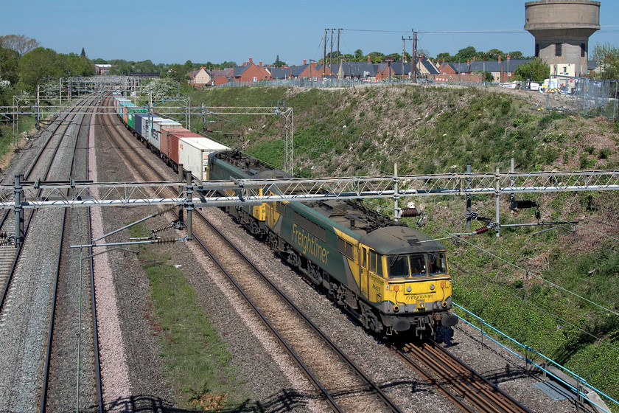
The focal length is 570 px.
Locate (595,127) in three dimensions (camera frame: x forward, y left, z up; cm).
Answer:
(2694, -1352, 375)

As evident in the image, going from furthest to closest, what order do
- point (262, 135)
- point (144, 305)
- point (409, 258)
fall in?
point (262, 135) → point (144, 305) → point (409, 258)

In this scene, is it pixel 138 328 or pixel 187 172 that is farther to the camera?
pixel 138 328

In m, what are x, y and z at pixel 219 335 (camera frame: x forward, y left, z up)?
(17.27, 2.74, -3.90)

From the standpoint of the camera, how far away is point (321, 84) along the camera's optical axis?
60.0 meters

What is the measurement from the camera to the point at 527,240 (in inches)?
881

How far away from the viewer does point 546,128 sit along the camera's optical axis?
2848 cm

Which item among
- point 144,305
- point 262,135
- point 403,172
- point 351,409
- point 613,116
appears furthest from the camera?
point 262,135

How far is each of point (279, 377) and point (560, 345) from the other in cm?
854

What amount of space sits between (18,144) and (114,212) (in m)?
27.9

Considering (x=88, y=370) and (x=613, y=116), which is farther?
(x=613, y=116)

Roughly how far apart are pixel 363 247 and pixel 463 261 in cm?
864

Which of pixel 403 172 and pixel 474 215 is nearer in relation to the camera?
pixel 474 215

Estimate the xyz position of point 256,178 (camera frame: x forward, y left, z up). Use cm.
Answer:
(2561, 240, 128)

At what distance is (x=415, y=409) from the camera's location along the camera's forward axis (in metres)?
13.1

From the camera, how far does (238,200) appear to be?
51.5 ft

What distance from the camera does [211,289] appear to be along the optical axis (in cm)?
2091

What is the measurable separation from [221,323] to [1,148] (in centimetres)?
4001

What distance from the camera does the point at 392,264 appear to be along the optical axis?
1542 centimetres

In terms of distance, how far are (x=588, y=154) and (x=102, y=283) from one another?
21.1m

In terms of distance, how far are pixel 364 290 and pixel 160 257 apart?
11.4m

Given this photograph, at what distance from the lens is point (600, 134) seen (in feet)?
85.3

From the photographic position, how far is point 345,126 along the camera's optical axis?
45625 mm
